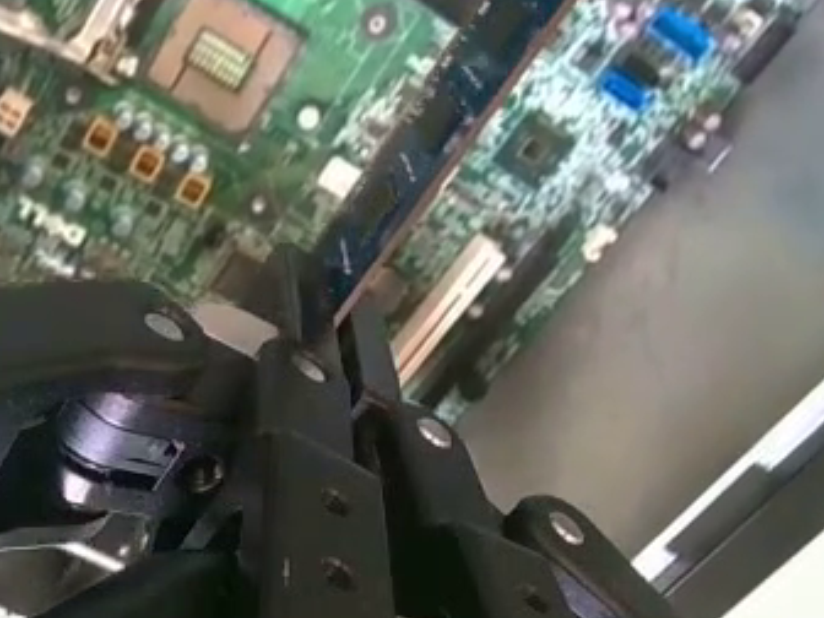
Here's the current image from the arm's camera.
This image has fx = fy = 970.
Suppose the photo fades out column by column, beginning on the left. Is the processor chip seen at (224, 57) gone before the middle of the picture?
yes
Hooking the processor chip seen at (224, 57) and towing it leftward across the picture would take it which way, away from the centre or toward the centre?
away from the centre
